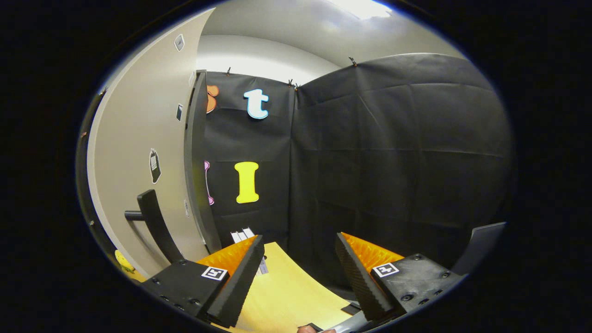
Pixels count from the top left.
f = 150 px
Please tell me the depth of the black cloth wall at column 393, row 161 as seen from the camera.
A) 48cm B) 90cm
A)
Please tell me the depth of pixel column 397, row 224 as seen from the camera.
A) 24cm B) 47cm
B)
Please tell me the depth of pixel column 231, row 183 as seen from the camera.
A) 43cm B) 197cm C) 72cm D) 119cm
C)
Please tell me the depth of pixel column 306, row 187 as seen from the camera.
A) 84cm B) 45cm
A)
